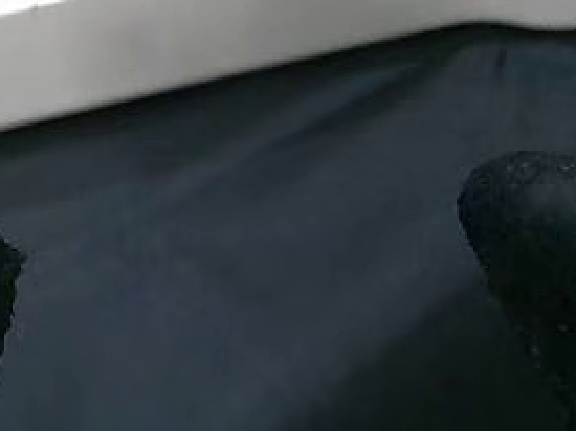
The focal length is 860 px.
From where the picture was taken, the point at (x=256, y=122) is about 22.2 cm away.
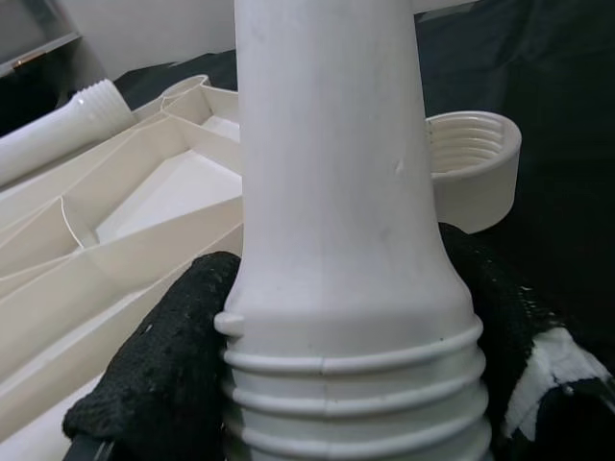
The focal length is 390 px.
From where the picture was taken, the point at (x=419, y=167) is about 6.4 cm away.
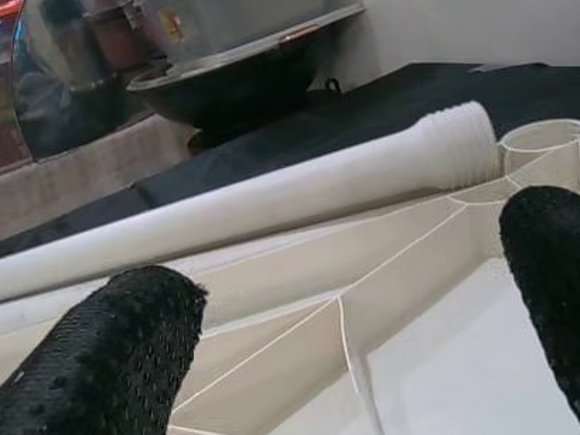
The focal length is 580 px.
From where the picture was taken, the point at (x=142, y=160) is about 118.7 cm away.
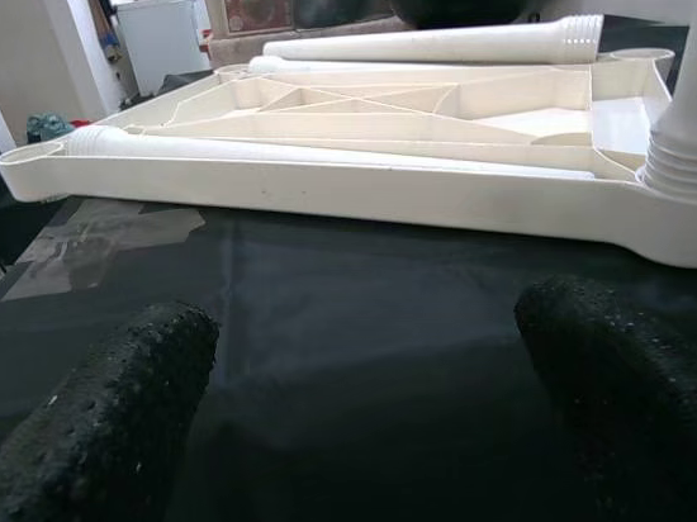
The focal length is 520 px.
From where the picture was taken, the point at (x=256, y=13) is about 135.6 cm away.
